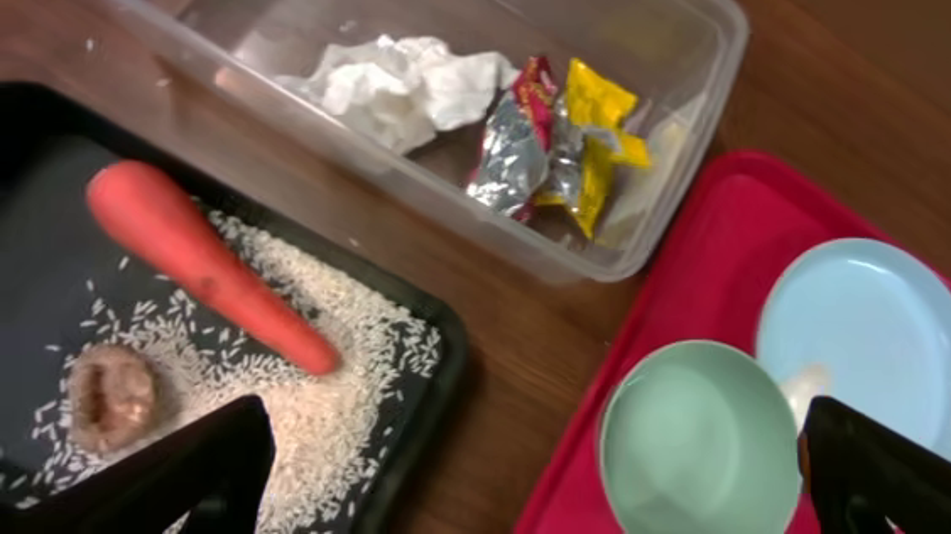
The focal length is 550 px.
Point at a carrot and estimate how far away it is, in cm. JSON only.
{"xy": [144, 212], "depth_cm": 26.7}
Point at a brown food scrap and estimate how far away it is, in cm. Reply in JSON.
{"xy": [110, 384], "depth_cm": 25.6}
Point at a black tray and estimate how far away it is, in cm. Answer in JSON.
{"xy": [61, 142], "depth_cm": 29.8}
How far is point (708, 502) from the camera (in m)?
0.33
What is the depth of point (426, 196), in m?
0.30
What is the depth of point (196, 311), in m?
0.29
